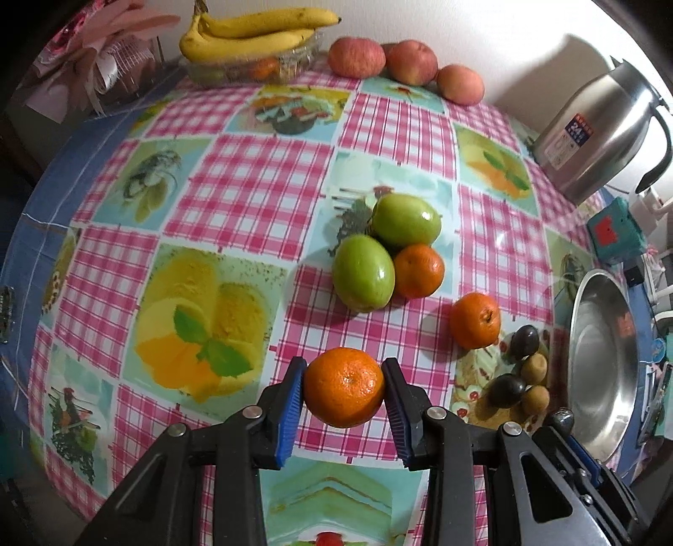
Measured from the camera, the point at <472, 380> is 6.7 in away.
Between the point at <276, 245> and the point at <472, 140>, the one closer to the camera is the point at <276, 245>.
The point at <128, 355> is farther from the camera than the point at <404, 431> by 3.0 in.
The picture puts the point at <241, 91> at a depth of 9.2 in.
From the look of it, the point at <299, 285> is 7.0 in from the camera.
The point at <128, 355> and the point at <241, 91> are 12.7 in apart.
